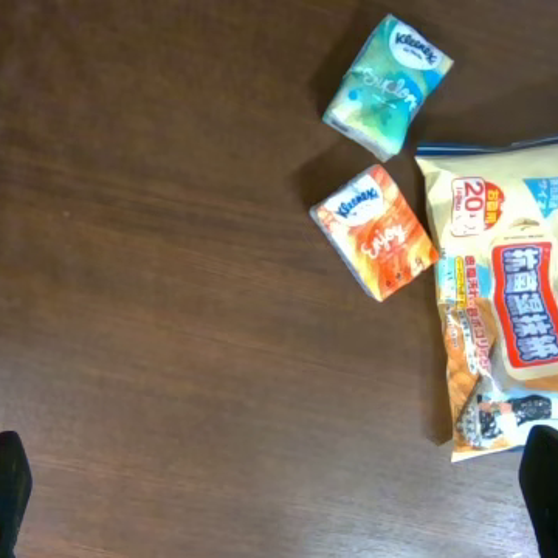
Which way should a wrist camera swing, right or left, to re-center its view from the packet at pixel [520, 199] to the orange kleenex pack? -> left
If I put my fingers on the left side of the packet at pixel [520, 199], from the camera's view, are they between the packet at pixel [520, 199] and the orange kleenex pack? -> yes
